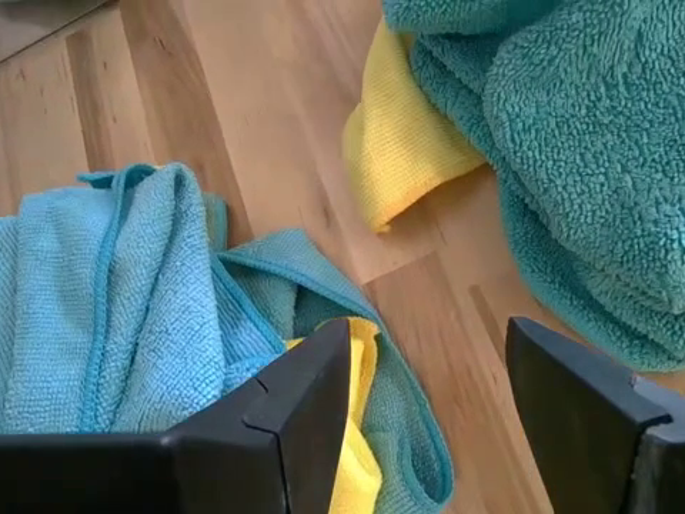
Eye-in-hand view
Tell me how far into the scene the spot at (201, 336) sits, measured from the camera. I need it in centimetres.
16.9 cm.
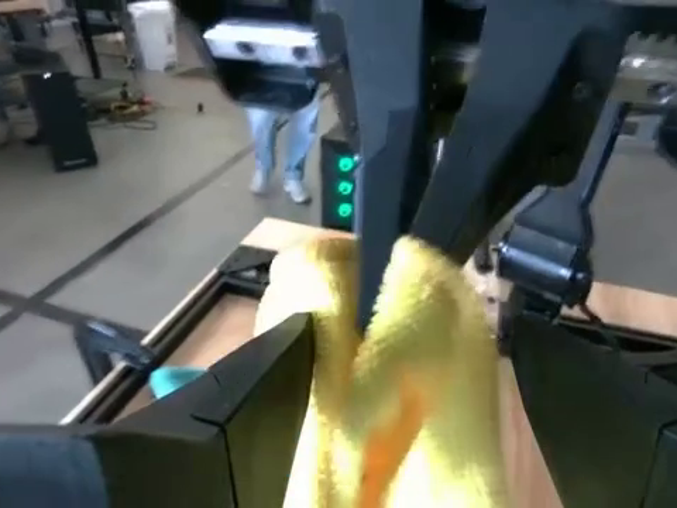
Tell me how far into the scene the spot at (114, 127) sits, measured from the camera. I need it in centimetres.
360.2 cm.
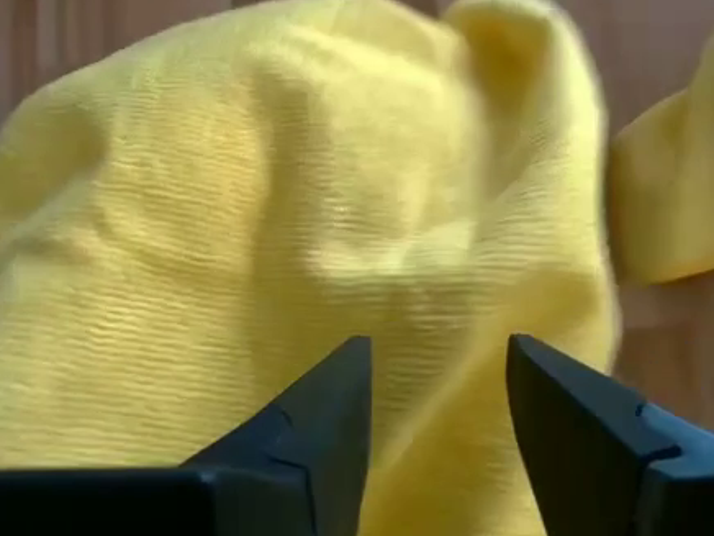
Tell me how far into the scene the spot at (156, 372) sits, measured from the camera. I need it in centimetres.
13.5 cm.
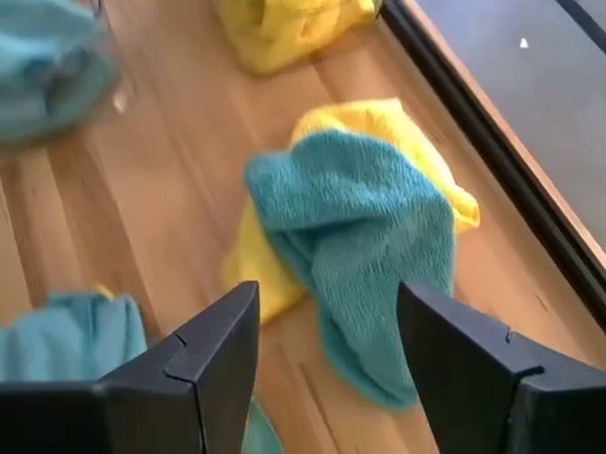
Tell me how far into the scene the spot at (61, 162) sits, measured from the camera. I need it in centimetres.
36.8 cm.
